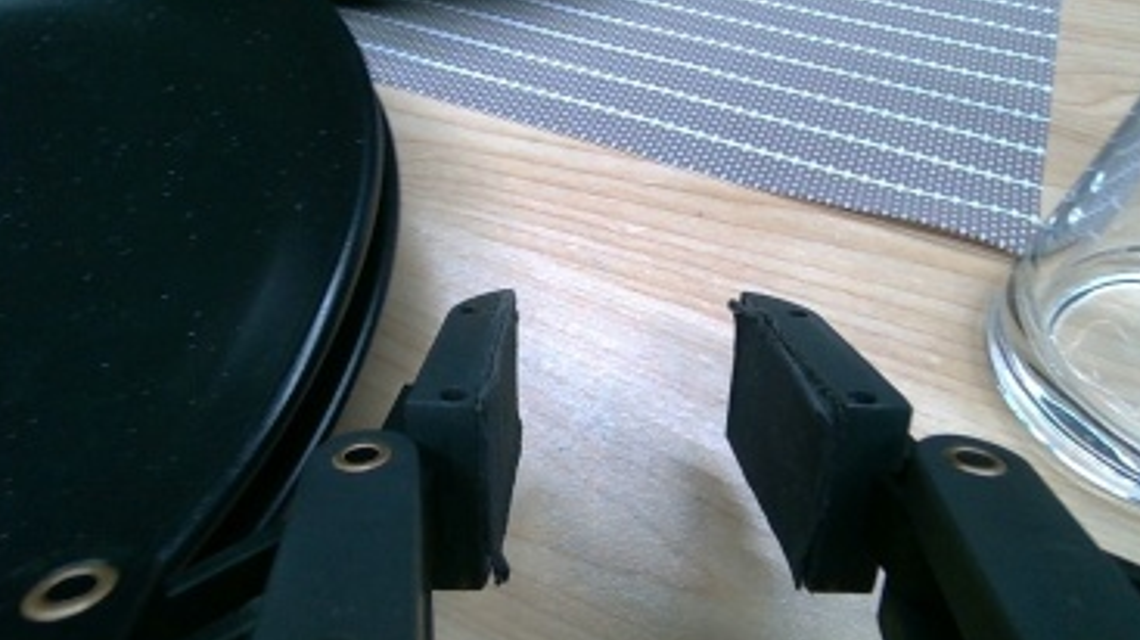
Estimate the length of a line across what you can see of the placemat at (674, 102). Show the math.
Physical size: about 15.0 cm
Edges: (458, 102), (1048, 102)
Size in pixels = 1048 - 458 = 590 px
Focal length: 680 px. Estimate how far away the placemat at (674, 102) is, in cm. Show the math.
Depth = focal length * physical size / size in pixels = 680 * 15.0 / 590 = 17.3 cm
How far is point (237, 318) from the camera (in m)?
0.118
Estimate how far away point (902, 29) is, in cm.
18.8
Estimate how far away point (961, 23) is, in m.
0.188
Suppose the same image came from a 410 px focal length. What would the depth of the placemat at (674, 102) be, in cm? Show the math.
Depth = focal length * physical size / size in pixels = 410 * 15.0 / 590 = 10.4 cm
